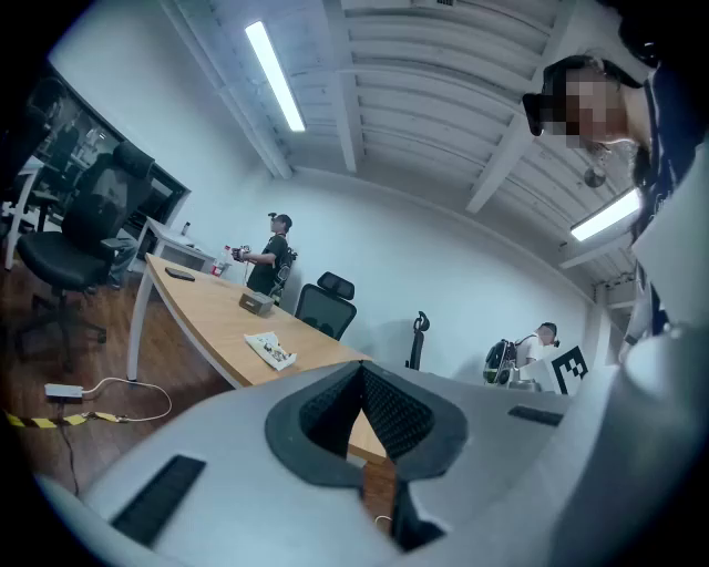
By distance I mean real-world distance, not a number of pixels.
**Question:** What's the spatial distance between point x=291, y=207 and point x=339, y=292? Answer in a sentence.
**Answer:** As the crow flies, point x=291, y=207 to point x=339, y=292 is 1.63 m.

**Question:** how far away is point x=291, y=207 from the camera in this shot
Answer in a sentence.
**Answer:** From where the picture was taken, point x=291, y=207 is about 2.28 m away.

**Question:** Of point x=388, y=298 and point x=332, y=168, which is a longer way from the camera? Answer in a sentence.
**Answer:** Out of point x=388, y=298 and point x=332, y=168, the one further from the camera is point x=332, y=168.

